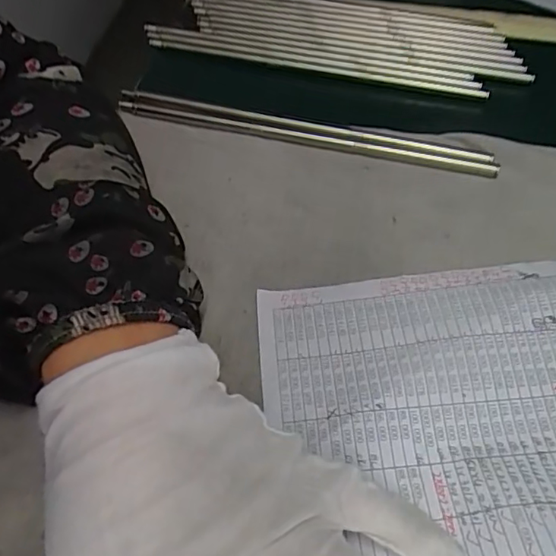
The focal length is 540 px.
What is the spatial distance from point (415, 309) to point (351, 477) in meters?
0.086

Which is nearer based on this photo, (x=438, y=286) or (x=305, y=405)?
(x=305, y=405)

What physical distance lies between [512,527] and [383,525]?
0.047 metres

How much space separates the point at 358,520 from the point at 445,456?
0.050m

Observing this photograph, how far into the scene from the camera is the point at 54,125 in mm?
237

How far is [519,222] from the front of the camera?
0.956ft

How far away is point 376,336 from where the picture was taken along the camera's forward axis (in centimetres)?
23.8

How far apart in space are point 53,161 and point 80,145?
14mm

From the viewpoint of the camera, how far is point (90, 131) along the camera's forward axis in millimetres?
244

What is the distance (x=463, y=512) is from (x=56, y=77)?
0.844ft

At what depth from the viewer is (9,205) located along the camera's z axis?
222mm

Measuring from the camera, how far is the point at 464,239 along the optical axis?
285 millimetres

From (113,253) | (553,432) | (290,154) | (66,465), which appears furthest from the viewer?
(290,154)

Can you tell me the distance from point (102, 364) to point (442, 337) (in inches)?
5.54

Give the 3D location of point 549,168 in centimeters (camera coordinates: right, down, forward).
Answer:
(15.6, -6.3, 31.0)

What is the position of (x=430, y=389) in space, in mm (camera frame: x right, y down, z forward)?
(63, 46, 222)

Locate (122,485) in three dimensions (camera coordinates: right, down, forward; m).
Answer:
(-0.047, 0.063, 0.162)

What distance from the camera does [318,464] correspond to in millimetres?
190

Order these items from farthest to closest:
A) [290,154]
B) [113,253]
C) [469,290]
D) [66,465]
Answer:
[290,154], [469,290], [113,253], [66,465]

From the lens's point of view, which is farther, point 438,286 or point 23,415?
point 438,286

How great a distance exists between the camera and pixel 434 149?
317 mm

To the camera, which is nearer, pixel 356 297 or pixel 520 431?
pixel 520 431

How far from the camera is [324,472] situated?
7.37 inches
